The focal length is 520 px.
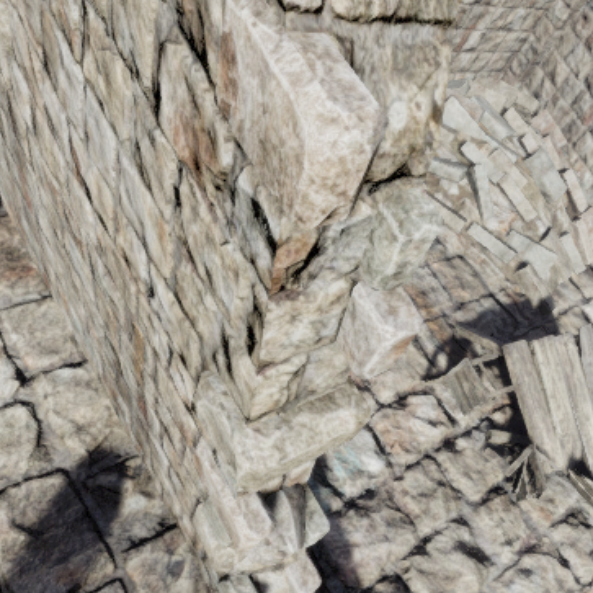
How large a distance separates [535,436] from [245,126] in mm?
6255

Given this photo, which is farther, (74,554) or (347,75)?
(74,554)

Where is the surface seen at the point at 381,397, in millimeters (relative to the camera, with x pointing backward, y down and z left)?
(-6632, 1339, -1129)

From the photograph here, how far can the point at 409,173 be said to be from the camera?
1886 millimetres

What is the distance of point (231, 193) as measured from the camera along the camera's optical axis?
1.94 meters

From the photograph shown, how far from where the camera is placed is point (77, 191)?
368 centimetres

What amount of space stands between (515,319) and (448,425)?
8.55 ft

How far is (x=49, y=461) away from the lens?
17.0 ft

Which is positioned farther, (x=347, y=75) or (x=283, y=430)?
(x=283, y=430)

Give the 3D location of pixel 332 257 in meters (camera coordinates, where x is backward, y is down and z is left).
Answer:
(-1.98, -0.13, -0.15)

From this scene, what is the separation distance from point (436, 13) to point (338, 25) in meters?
0.36

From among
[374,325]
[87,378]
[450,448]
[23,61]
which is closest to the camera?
[374,325]

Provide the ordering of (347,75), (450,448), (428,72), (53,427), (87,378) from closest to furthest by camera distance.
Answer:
1. (347,75)
2. (428,72)
3. (53,427)
4. (87,378)
5. (450,448)

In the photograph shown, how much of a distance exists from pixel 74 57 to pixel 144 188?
806 millimetres

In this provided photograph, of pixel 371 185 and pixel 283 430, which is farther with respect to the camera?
pixel 283 430

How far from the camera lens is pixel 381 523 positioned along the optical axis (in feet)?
18.4

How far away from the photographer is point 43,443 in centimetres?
528

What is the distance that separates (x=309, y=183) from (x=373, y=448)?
17.3 ft

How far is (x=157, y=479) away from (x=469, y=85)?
28.3ft

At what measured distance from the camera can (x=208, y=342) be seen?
2.62 meters

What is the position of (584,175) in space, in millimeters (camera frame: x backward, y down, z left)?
(-10275, -2407, -5815)

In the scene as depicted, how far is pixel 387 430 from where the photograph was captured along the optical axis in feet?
20.9

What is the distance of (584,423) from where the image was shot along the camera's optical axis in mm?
6593
